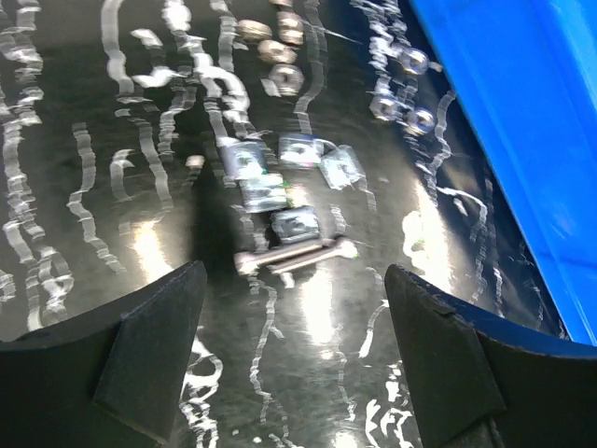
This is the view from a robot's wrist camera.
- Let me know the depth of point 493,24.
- approx. 0.17 meters
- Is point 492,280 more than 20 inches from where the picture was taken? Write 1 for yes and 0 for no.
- 0
